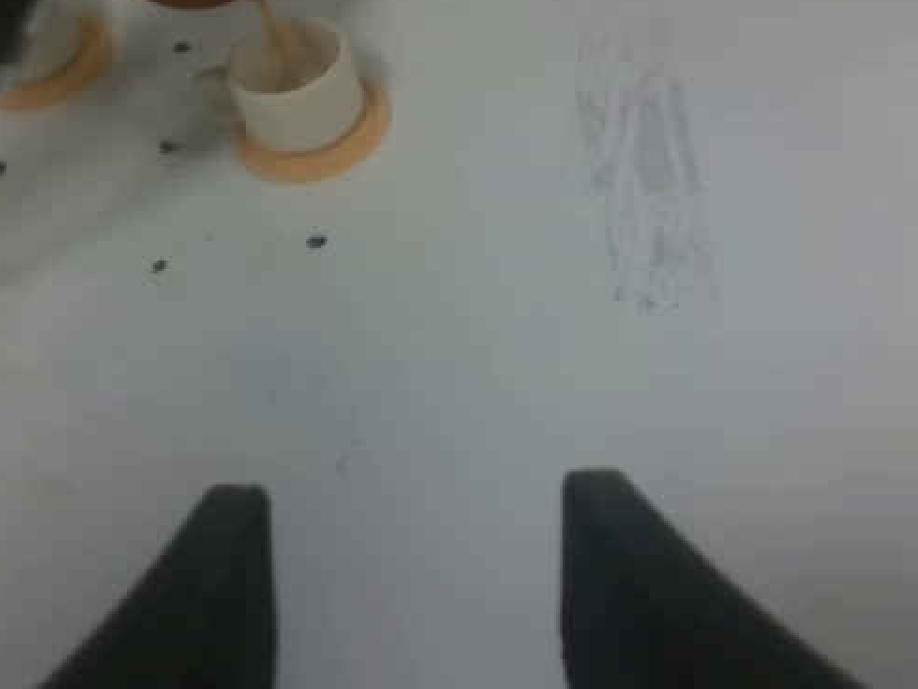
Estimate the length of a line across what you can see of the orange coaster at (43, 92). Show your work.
Real size ≈ 6.5 cm
Opposite edges: (14, 111), (107, 31)
Size in the image = √((107 − 14)² + (111 − 31)²) = 123 px
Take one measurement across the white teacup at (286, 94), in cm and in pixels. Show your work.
Real size ≈ 6.1 cm
Opposite edges: (256, 34), (314, 149)
Size in the image = √((314 − 256)² + (149 − 34)²) = 129 px
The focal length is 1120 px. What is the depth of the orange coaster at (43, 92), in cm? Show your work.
Depth = focal length × real size / size in the image = 1120 × 6.5 / 123 = 59.2 cm
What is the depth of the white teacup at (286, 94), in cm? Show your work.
Depth = focal length × real size / size in the image = 1120 × 6.1 / 129 = 53.0 cm
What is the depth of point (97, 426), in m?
0.439
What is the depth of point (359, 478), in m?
0.400
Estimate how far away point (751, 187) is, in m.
0.447
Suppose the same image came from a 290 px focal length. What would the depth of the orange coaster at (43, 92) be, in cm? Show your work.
Depth = focal length × real size / size in the image = 290 × 6.5 / 123 = 15.3 cm
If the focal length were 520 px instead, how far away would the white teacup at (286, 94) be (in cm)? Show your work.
Depth = focal length × real size / size in the image = 520 × 6.1 / 129 = 24.6 cm
